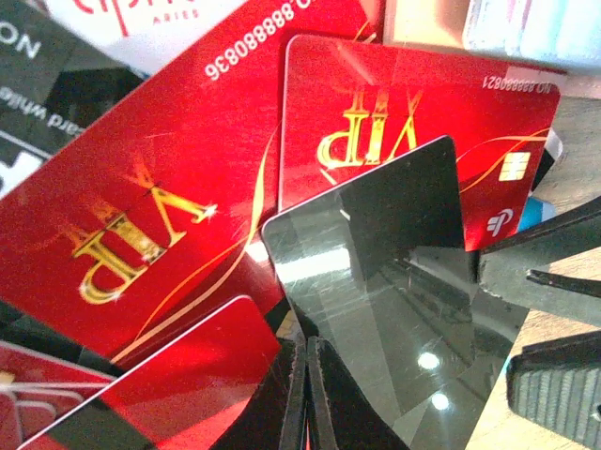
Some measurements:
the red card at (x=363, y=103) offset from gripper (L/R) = right by 1.2 centimetres
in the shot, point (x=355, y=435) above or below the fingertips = below
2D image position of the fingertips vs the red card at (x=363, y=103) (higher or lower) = lower
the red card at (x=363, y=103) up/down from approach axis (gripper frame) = up by 6.3 centimetres
